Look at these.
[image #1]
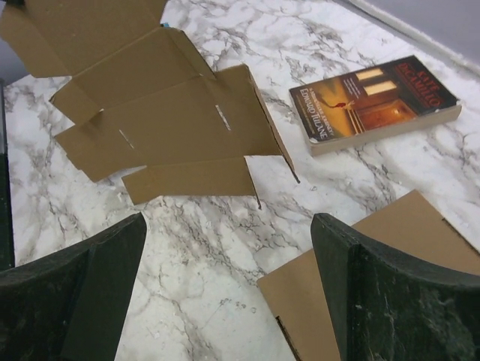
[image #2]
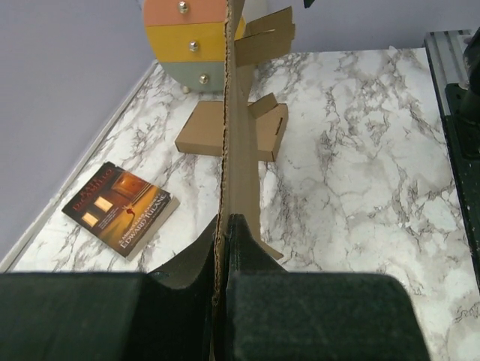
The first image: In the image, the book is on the right.
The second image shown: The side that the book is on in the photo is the left.
